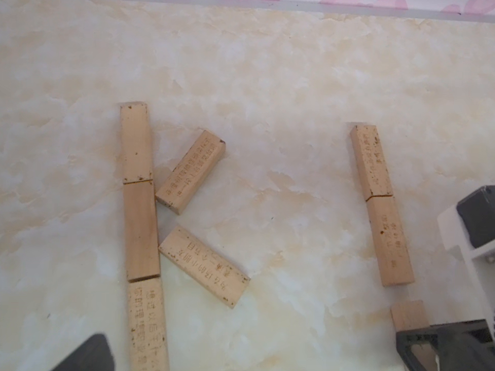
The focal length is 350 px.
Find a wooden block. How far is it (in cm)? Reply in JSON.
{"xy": [203, 264], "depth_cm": 27.7}
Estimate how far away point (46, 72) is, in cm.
34.6
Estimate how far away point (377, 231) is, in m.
0.32
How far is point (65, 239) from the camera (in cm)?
28.0
